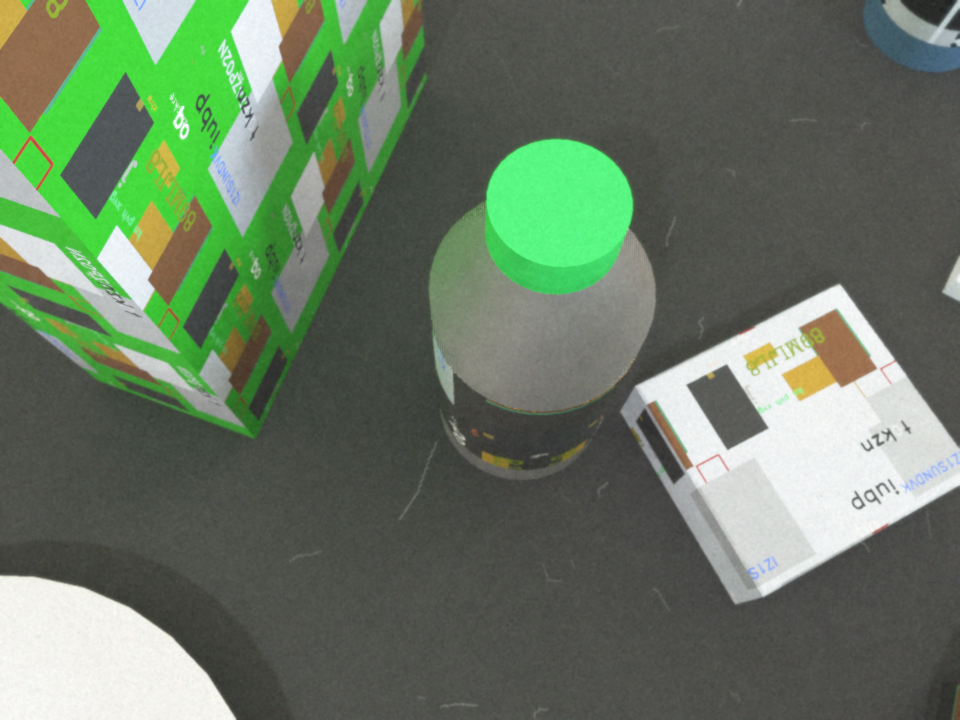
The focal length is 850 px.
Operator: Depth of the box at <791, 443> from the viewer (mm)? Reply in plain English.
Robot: About 266 millimetres from the camera.
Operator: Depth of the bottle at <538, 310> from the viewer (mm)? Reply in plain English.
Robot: About 187 millimetres from the camera.
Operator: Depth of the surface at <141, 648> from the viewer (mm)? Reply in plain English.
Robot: About 250 millimetres from the camera.
